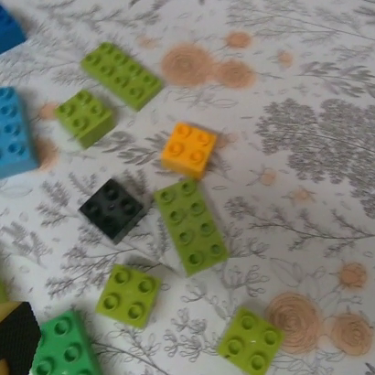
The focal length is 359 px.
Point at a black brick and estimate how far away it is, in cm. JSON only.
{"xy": [112, 210], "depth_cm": 24.0}
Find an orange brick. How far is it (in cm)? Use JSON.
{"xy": [188, 149], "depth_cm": 26.0}
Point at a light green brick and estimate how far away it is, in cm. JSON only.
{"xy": [250, 342], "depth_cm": 21.5}
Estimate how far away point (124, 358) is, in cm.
22.4
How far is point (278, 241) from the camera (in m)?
0.259
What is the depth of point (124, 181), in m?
0.267
